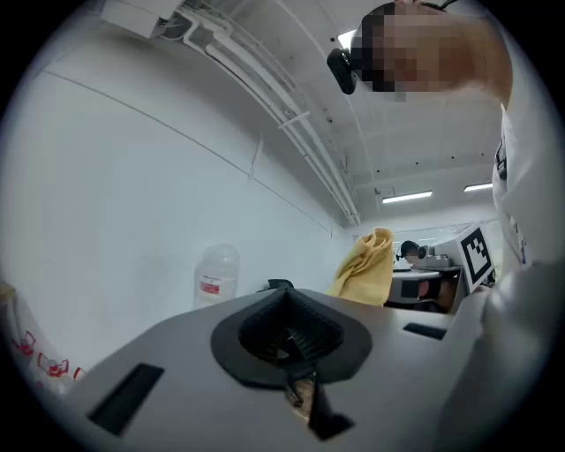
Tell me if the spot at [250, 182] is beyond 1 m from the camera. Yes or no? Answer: Yes
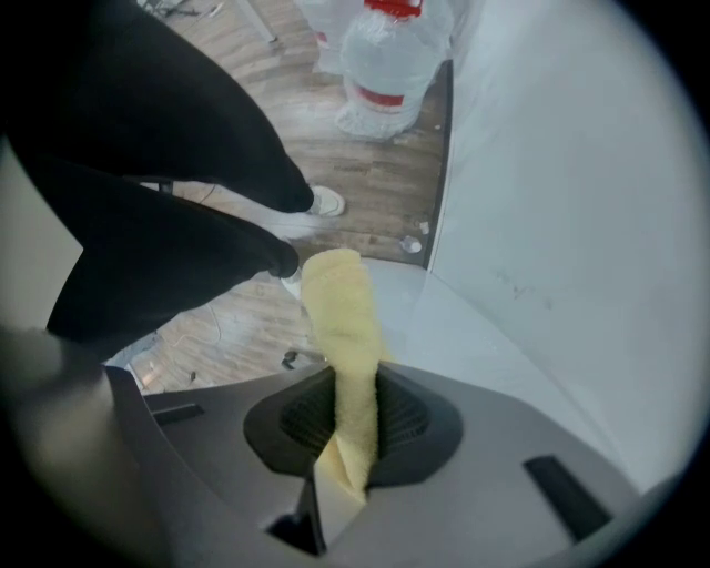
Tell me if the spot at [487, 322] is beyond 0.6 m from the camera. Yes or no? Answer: No
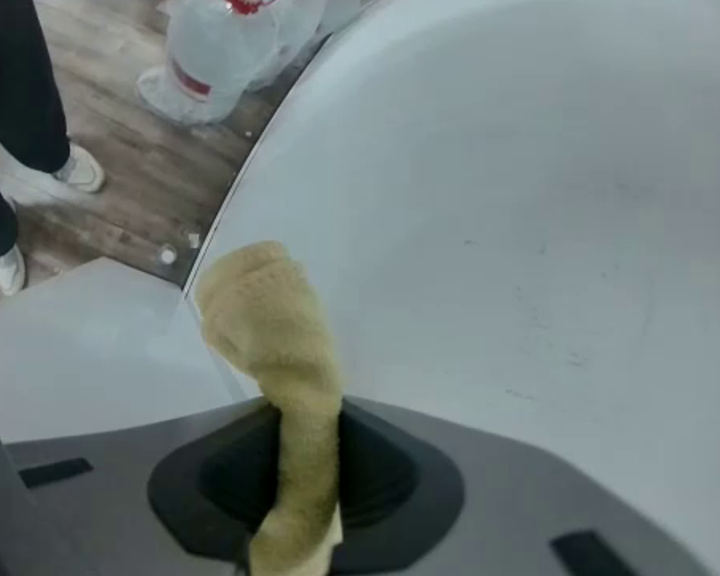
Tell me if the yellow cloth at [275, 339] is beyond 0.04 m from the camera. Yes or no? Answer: Yes
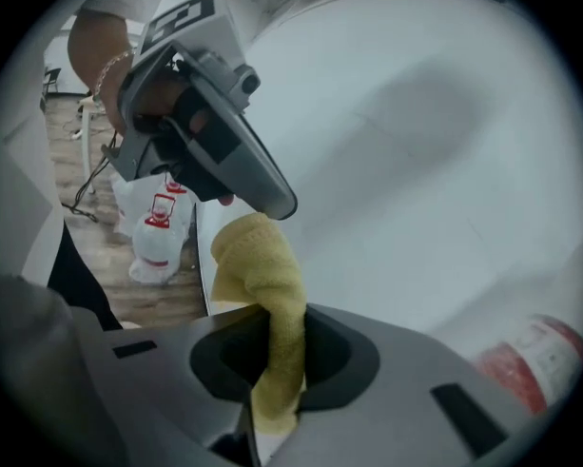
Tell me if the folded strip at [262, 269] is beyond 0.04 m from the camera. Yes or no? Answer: Yes
